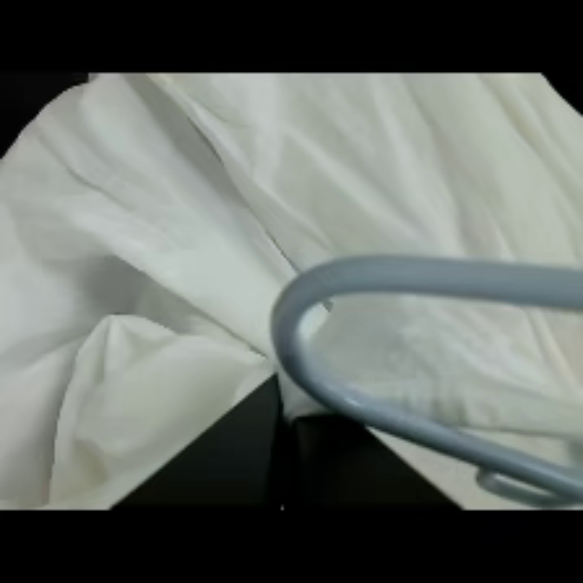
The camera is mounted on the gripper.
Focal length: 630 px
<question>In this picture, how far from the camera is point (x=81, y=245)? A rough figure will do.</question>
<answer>Point (x=81, y=245) sits about 34 cm away.</answer>
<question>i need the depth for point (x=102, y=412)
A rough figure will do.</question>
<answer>Close to 31 cm.</answer>
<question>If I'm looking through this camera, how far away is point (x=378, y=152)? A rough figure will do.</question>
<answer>About 34 cm from the camera.</answer>
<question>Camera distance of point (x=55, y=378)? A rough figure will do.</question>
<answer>Roughly 34 cm from the viewpoint.</answer>
